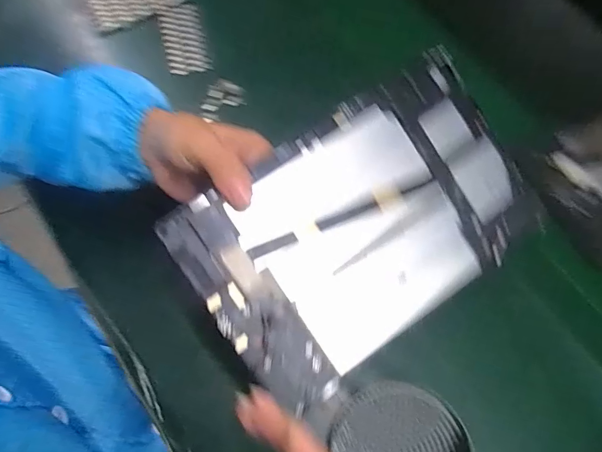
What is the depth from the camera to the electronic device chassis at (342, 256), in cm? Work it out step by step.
Edge pixels: (219, 331), (503, 150)
Real size parallel to the image plane: about 22.9 cm
Size in the image = sqrt((503 - 219)^2 + (331 - 150)^2) = 337 px
Focal length: about 410 px
Depth = focal length * real size / size in the image = 410 * 22.9 / 337 = 27.9 cm
